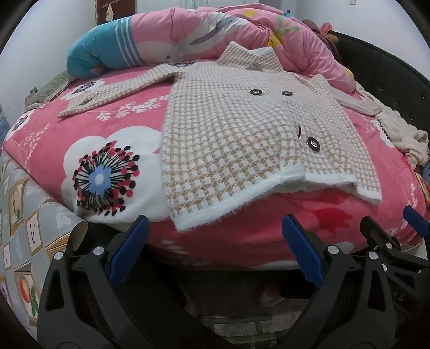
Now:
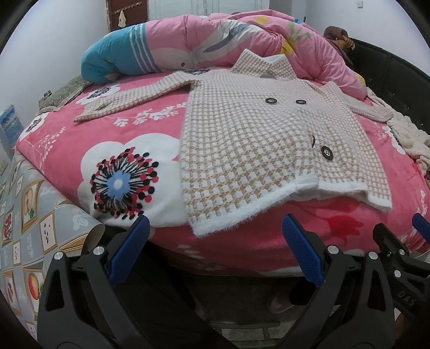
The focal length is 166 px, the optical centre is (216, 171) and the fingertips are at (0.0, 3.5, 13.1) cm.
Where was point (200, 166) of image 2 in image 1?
[182, 158]
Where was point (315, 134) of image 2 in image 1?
[301, 125]
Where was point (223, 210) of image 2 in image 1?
[205, 204]
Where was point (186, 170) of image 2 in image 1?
[167, 163]
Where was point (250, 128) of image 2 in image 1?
[234, 119]
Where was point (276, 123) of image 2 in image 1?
[260, 114]
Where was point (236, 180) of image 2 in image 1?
[218, 172]
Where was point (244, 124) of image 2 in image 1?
[227, 114]
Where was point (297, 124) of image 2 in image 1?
[283, 114]
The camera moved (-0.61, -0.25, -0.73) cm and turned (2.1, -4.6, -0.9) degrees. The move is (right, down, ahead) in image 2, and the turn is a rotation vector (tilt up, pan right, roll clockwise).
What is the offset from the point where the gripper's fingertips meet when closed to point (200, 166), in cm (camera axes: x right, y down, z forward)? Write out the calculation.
Match in image 1: (182, 158)
Lens distortion: small
With the camera's turn undone = (182, 158) rotated by (-2.1, 4.6, 0.9) degrees = (196, 164)
Disparity in x = 196 - 200 = -4 px, too small to triangulate
Depth ≈ 21.7 cm
Right of the camera = (x - centre x) × depth / focal length = (200 - 216) × 21.7 / 166 = -2.1 cm
Down from the camera = (y - centre y) × depth / focal length = (166 - 171) × 21.7 / 166 = -0.7 cm
From the fingertips = (right, down, depth) - fingertips = (-2.1, -0.7, 21.7) - (0.0, 3.5, 13.1) = (-2.1, -4.2, 8.6) cm
Between the fingers? no
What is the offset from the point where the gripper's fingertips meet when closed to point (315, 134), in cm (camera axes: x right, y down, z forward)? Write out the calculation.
Match in image 1: (301, 125)
Lens distortion: too large to triangulate
Depth ≈ 24.9 cm
Right of the camera ≈ 17.5 cm
Down from the camera ≈ -6.4 cm
From the fingertips = (right, down, depth) - fingertips = (17.5, -6.4, 24.9) - (0.0, 3.5, 13.1) = (17.5, -9.9, 11.8) cm
Between the fingers? no
